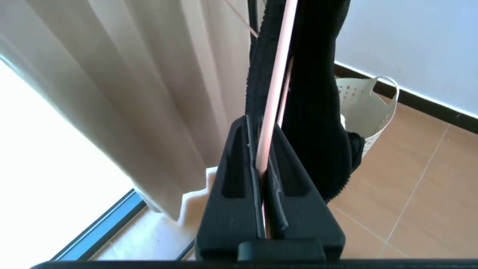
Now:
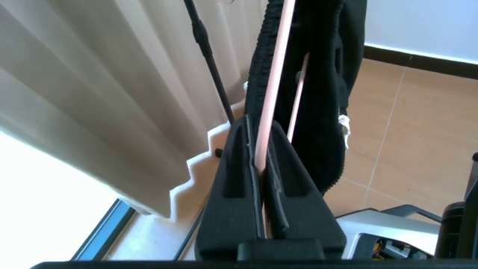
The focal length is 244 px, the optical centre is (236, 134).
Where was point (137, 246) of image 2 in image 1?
[139, 241]
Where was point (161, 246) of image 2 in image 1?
[163, 246]
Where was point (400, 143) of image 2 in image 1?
[429, 203]
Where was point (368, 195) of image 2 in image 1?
[384, 249]
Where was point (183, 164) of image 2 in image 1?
[202, 172]
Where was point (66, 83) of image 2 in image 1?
[119, 75]
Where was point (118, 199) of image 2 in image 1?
[133, 190]
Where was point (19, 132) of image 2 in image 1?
[68, 112]
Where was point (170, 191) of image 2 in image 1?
[183, 195]
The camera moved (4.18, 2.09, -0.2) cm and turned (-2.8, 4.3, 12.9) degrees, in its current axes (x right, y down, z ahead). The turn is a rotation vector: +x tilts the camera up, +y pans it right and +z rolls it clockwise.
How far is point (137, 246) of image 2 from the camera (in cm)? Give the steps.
Match in image 1: (139, 241)
Lens distortion: small
With the camera's turn undone = (139, 241) rotated by (2.8, -4.3, -12.9) degrees = (145, 251)
Parallax in x = 145 - 137 = 8 px, too small to triangulate
Depth by eye ≈ 112.4 cm
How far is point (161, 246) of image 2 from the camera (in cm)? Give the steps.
Match in image 1: (163, 246)
Lens distortion: small
With the camera's turn undone = (163, 246) rotated by (2.8, -4.3, -12.9) degrees = (170, 250)
Parallax in x = 170 - 161 = 9 px, too small to triangulate
Depth by eye ≈ 110.6 cm
